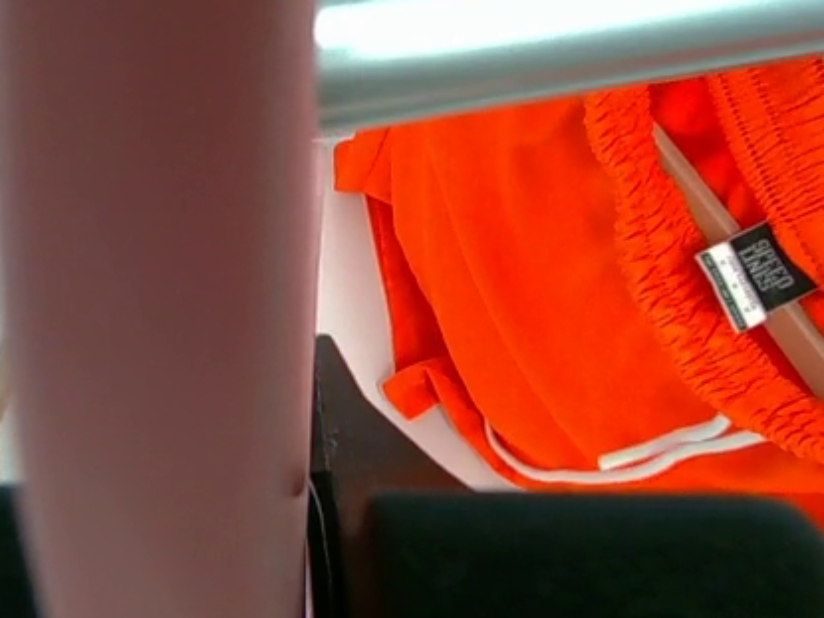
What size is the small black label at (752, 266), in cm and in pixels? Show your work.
True span ≈ 3.0 cm
Edge pixels: (736, 233), (775, 310)
Span in the image = √((775 − 736)² + (310 − 233)²) = 86 px
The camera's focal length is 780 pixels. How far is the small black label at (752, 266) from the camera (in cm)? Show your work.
Depth = focal length × true span / span in the image = 780 × 3.0 / 86 = 27.2 cm
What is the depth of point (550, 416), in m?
0.448
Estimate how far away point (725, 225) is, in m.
0.285
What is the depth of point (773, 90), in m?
0.276
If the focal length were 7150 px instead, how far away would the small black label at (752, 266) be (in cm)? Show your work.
Depth = focal length × true span / span in the image = 7150 × 3.0 / 86 = 249.4 cm
